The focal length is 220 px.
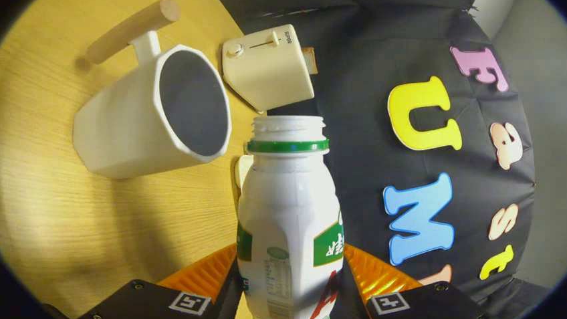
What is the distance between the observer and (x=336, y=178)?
735 mm

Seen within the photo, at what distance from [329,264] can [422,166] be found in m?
0.751

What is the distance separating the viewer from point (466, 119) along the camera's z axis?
2.100 feet

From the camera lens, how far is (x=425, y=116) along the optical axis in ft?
2.221

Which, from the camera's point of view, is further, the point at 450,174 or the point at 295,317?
the point at 450,174

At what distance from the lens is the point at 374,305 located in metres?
0.062

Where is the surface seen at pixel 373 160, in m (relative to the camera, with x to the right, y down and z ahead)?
(0.310, 0.005, 0.712)

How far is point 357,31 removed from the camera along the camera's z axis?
0.713m

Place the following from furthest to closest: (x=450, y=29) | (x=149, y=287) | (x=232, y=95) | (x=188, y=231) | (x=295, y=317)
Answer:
(x=450, y=29)
(x=232, y=95)
(x=188, y=231)
(x=295, y=317)
(x=149, y=287)

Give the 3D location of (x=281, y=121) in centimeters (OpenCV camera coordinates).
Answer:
(-0.1, -1.9, 9.5)

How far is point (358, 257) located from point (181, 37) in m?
0.368

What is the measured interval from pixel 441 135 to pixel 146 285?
0.900m

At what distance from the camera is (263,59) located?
34.7 cm

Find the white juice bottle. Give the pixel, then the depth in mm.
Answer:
(288, 230), 90 mm

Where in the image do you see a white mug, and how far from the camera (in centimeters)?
[128,130], 9.3 centimeters

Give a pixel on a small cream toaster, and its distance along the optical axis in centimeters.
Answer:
(267,70), 35.9 centimeters

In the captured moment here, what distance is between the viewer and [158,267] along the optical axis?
0.156 metres

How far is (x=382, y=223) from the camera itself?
69.8 cm

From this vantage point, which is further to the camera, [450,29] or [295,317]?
[450,29]

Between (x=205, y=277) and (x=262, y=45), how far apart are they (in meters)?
0.393

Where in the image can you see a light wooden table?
[61, 210]
